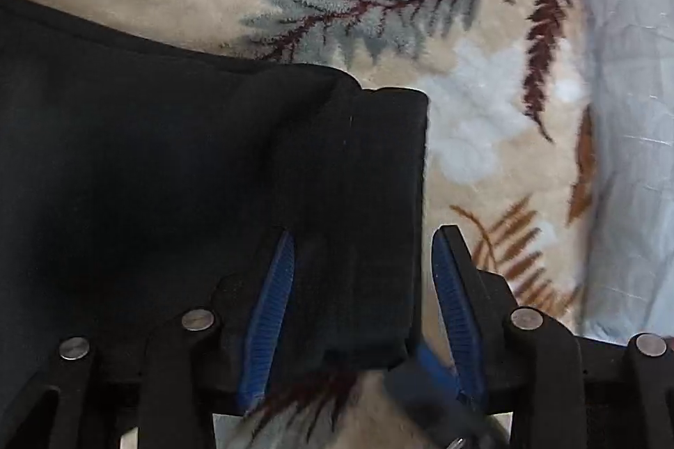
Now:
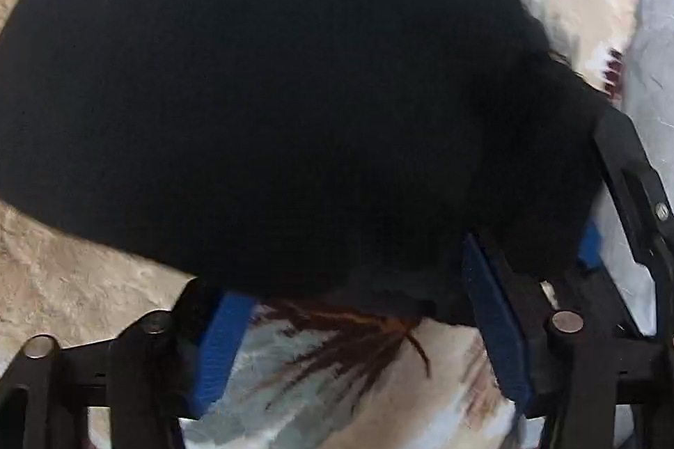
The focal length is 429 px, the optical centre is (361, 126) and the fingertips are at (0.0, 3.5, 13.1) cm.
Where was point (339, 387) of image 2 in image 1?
[307, 418]
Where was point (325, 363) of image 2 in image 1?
[282, 406]
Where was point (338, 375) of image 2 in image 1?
[300, 410]
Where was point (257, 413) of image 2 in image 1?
out of view
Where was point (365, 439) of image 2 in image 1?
[366, 444]
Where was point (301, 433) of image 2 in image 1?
out of view
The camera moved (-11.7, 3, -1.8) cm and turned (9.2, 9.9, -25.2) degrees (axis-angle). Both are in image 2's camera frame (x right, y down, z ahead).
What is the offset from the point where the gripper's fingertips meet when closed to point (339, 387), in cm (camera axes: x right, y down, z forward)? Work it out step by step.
In image 1: (307, 418)
Lens distortion: too large to triangulate
Depth by eye: about 16.9 cm
Right of the camera: about -1.0 cm
Down from the camera: about 11.9 cm
From the fingertips = (right, down, depth) - fingertips = (-1.0, 11.9, 16.9) - (0.0, 3.5, 13.1) = (-1.0, 8.4, 3.8) cm
If I closed now, would that point be between the fingertips? no
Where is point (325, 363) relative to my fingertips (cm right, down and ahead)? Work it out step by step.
In image 1: (282, 406)
Lens distortion: too large to triangulate
Depth by eye: about 16.3 cm
Right of the camera: about -1.5 cm
Down from the camera: about 10.1 cm
From the fingertips = (right, down, depth) - fingertips = (-1.5, 10.1, 16.3) - (0.0, 3.5, 13.1) = (-1.5, 6.6, 3.2) cm
If I closed now, would that point be between the fingertips? no
